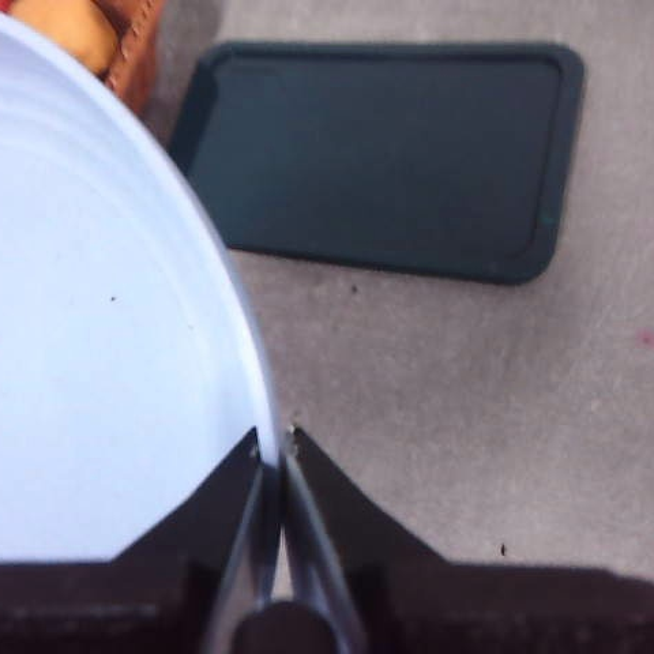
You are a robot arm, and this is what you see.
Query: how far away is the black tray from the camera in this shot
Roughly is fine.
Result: 403mm.
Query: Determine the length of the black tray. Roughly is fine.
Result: 271mm.
